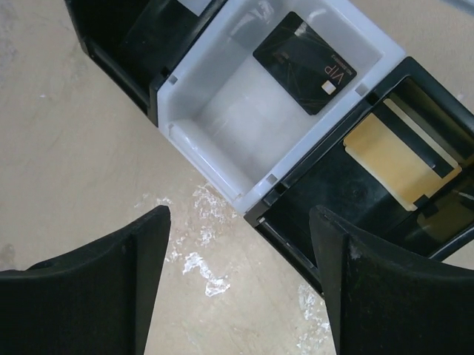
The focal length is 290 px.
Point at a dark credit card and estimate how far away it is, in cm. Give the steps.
Location: (298, 58)
Opposite edges: (272, 32), (335, 95)
Span in the image = sqrt((335 - 272)**2 + (95 - 32)**2) = 89 px
True span ~ 8.6 cm
Distance from the camera = focal length * true span / span in the image = 290 * 8.6 / 89 = 28.0 cm
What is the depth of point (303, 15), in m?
0.268
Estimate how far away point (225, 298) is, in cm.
33.3
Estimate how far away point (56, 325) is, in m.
0.062
